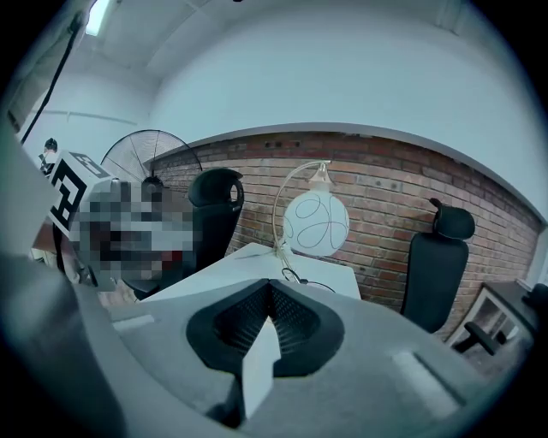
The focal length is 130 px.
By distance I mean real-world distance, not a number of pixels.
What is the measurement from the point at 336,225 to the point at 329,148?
577 mm

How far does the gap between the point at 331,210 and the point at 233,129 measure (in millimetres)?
764

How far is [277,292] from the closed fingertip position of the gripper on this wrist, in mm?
19

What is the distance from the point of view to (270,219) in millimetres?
784

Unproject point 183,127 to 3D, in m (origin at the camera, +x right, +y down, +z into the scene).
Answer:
(-0.794, -0.799, 0.877)

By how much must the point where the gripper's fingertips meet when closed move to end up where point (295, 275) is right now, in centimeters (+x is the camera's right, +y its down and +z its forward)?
(6.4, 9.4, 19.6)

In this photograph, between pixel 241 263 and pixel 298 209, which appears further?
pixel 241 263

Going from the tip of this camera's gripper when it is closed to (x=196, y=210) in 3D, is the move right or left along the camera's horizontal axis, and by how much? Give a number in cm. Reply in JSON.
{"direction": "left", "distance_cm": 22.7}

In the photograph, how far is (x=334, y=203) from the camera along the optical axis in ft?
0.674

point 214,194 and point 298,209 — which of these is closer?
point 298,209

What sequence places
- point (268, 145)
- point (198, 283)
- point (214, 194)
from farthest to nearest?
point (268, 145)
point (214, 194)
point (198, 283)

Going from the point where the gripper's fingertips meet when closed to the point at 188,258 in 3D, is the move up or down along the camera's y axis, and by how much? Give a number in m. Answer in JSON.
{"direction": "down", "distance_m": 0.095}

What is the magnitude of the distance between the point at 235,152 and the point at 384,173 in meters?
0.907

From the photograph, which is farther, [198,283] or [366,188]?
[366,188]

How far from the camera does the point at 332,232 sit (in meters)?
0.194

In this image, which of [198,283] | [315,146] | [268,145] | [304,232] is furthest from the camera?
[268,145]

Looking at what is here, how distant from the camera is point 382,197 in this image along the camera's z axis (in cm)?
52.1

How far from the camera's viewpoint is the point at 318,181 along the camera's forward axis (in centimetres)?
23.1

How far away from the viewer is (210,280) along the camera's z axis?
1.347 ft

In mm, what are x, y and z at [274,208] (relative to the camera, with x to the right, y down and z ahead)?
(4, -23, 354)

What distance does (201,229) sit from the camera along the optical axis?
1.299ft

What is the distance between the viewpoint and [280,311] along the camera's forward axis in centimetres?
8.8

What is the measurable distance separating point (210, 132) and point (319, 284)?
108.3 centimetres

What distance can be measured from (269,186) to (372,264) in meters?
0.734

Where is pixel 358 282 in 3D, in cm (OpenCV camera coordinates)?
(48.3, 37.4, 60.7)

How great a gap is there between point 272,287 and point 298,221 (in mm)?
132

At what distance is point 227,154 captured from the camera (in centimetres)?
86.7
